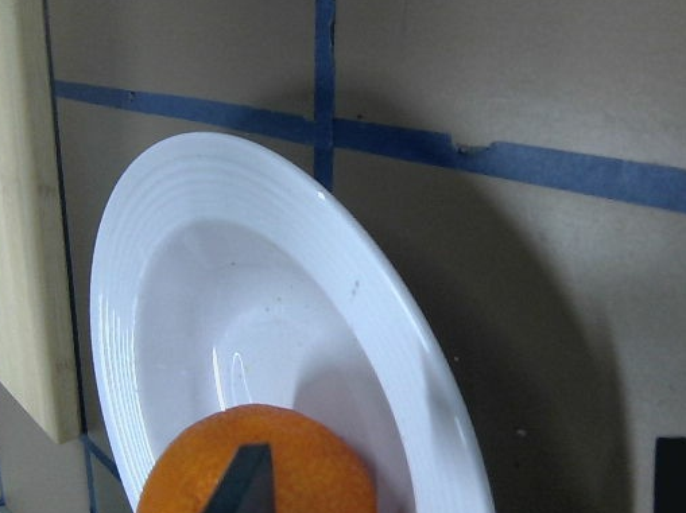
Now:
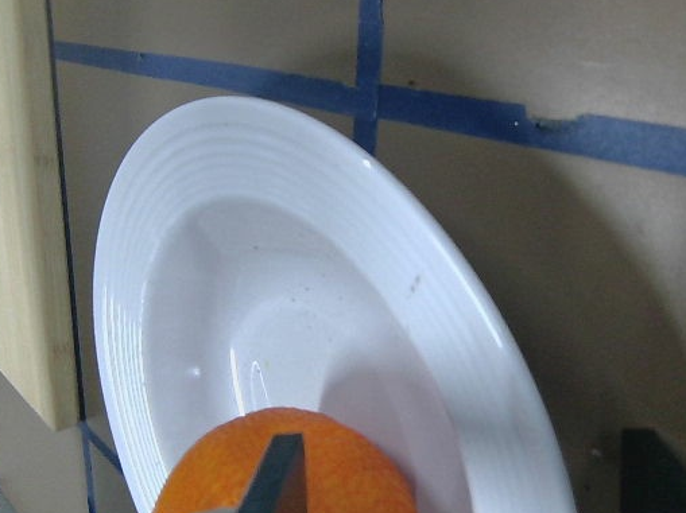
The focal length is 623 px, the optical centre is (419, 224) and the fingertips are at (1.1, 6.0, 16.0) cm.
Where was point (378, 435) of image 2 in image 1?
[343, 428]
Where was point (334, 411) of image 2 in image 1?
[306, 407]
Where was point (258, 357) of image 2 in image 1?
[239, 360]
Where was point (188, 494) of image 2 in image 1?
[170, 477]
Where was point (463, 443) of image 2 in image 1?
[404, 435]
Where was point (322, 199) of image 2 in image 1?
[283, 220]
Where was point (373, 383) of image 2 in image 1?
[338, 381]
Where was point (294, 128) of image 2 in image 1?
[258, 161]
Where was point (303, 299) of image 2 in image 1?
[276, 308]
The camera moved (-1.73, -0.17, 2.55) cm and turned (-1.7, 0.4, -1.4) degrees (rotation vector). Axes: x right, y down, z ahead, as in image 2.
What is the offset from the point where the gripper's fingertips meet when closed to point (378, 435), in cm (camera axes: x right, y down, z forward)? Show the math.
Same point in image 1: (343, 428)
Lens distortion: small
Corrected for the turn = (343, 428) rotated by (1.7, -0.4, 1.4) degrees = (335, 406)
Shift in x = 335 − 378 = -43 px
Pixels from centre = 335 − 419 = -84 px
Depth = (focal length × move right − pixels from centre × move ahead) / shift = (623 × (-1.73) − (-84) × 2.55) / (-43) = (-1077.79 − (-214.2)) / (-43) = -863.59 / (-43) = 20.1 cm
Right of the camera = (x − centre x) × depth / focal length = (378 − 419) × 20.1 / 623 = -1.3 cm
Down from the camera = (y − centre y) × depth / focal length = (435 − 224) × 20.1 / 623 = 6.8 cm
From the fingertips = (right, down, depth) − fingertips = (-1.3, 6.8, 20.1) − (1.1, 6.0, 16.0) = (-2.4, 0.8, 4.1) cm
Between the fingers? no
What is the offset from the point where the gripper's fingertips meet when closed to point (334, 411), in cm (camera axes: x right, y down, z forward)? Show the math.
Same point in image 1: (306, 407)
Lens distortion: small
Corrected for the turn = (306, 407) rotated by (1.7, -0.4, 1.4) degrees = (298, 384)
Shift in x = 298 − 334 = -36 px
Pixels from centre = 298 − 419 = -121 px
Depth = (focal length × move right − pixels from centre × move ahead) / shift = (623 × (-1.73) − (-121) × 2.55) / (-36) = (-1077.79 − (-308.55)) / (-36) = -769.24 / (-36) = 21.4 cm
Right of the camera = (x − centre x) × depth / focal length = (334 − 419) × 21.4 / 623 = -2.9 cm
Down from the camera = (y − centre y) × depth / focal length = (411 − 224) × 21.4 / 623 = 6.4 cm
From the fingertips = (right, down, depth) − fingertips = (-2.9, 6.4, 21.4) − (1.1, 6.0, 16.0) = (-4.0, 0.4, 5.4) cm
Between the fingers? no
